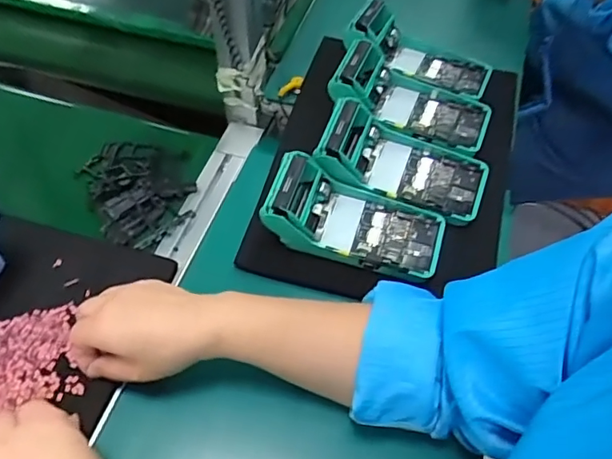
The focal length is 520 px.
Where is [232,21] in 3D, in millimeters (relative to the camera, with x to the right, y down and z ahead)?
(-74, -209, 528)

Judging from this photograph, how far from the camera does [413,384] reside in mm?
381

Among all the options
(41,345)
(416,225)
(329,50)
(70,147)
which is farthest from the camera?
(70,147)

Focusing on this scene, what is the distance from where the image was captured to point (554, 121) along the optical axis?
0.742 metres

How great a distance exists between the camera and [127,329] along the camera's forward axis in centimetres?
40.0

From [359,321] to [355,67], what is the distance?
0.264 m

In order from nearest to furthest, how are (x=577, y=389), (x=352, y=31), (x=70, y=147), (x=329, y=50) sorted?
1. (x=577, y=389)
2. (x=352, y=31)
3. (x=329, y=50)
4. (x=70, y=147)

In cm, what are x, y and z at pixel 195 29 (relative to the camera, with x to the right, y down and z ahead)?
(-14.2, -25.7, 67.6)

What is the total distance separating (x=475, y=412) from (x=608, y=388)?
10.5 centimetres

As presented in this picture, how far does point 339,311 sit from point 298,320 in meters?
0.036

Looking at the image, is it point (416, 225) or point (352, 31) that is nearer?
point (416, 225)

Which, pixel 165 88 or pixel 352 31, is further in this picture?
pixel 165 88

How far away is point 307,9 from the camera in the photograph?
0.720m

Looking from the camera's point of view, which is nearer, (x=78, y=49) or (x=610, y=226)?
(x=610, y=226)

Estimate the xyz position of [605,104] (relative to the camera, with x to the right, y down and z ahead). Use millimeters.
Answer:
(405, -169, 710)

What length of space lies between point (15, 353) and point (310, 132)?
1.254 ft

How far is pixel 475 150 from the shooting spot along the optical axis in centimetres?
53.3

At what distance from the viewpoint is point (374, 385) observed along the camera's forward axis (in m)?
0.384

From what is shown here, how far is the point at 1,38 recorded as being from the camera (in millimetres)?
724

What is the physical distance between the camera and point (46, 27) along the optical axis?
0.703 metres

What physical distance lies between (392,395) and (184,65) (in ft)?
1.628

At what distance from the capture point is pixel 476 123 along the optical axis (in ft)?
1.807

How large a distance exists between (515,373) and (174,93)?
0.546m
